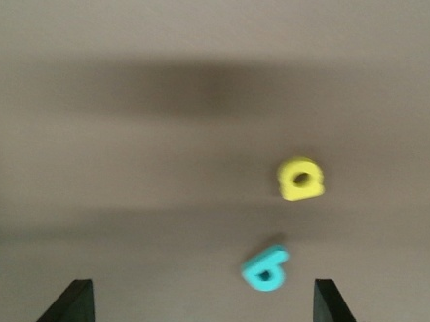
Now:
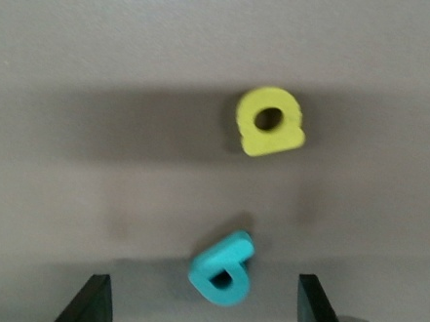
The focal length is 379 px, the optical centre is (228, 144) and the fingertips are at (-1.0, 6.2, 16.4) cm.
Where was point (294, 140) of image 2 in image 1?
[318, 192]
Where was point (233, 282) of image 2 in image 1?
[273, 276]
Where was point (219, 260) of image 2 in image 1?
[263, 263]
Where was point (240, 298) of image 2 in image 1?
[278, 285]
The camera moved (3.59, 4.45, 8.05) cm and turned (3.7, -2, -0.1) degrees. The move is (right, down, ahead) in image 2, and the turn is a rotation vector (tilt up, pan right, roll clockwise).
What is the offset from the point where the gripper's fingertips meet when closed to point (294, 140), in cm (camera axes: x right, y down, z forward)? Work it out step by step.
Match in image 1: (318, 192)
Lens distortion: small
Without the rotation = (318, 192) rotated by (-3.7, 2, 0.1) degrees = (333, 218)
Shift in y = 218 - 140 = 78 px
Pixels from centre = 218 - 144 = 74 px
Depth = (focal length × move down - pixels from centre × move ahead) / shift = (379 × 4.45 - 74 × 8.05) / 78 = (1686.55 - 595.7) / 78 = 1090.85 / 78 = 14.0 cm
Right of the camera = (x - centre x) × depth / focal length = (294 - 228) × 14.0 / 379 = 2.4 cm
Down from the camera = (y - centre y) × depth / focal length = (140 - 144) × 14.0 / 379 = -0.1 cm
Offset = (right, down, depth) - fingertips = (2.4, -0.1, 14.0) - (-1.0, 6.2, 16.4) = (3.4, -6.3, -2.4) cm
Between the fingers? no
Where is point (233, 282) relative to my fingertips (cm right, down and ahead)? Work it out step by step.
Match in image 1: (273, 276)
Lens distortion: small
Without the rotation = (273, 276) rotated by (-3.7, 2, 0.1) degrees = (288, 305)
Shift in x = 288 - 233 = 55 px
Pixels from centre = 288 - 228 = 60 px
Depth = (focal length × move right - pixels from centre × move ahead) / shift = (379 × 3.59 - 60 × 8.05) / 55 = (1360.61 - 483) / 55 = 877.61 / 55 = 16.0 cm
Right of the camera = (x - centre x) × depth / focal length = (233 - 228) × 16.0 / 379 = 0.2 cm
Down from the camera = (y - centre y) × depth / focal length = (282 - 144) × 16.0 / 379 = 5.8 cm
Offset = (right, down, depth) - fingertips = (0.2, 5.8, 16.0) - (-1.0, 6.2, 16.4) = (1.2, -0.4, -0.4) cm
Between the fingers? yes
